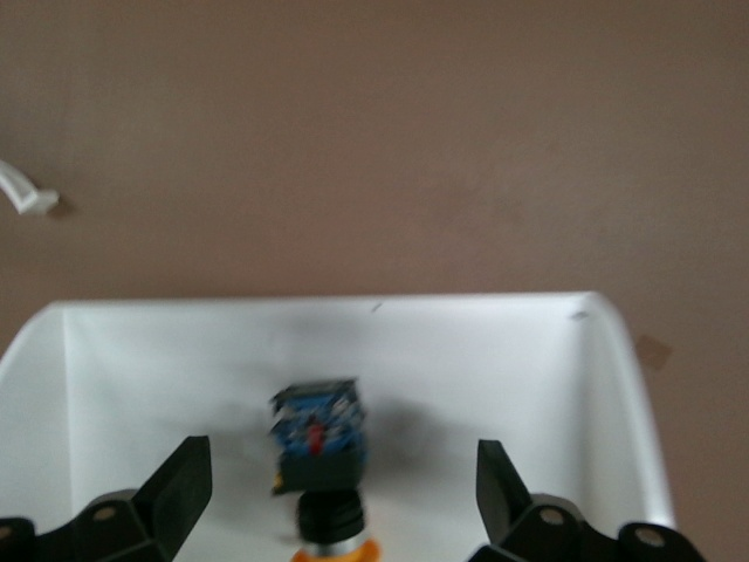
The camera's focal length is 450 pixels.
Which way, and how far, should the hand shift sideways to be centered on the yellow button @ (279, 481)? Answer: 39 mm left to line up with the yellow button @ (279, 481).
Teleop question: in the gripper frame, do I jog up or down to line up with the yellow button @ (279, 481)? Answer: For pointing at the yellow button @ (279, 481), the required vertical shift in the tool frame is down.
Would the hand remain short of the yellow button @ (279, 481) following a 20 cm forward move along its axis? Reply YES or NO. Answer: NO
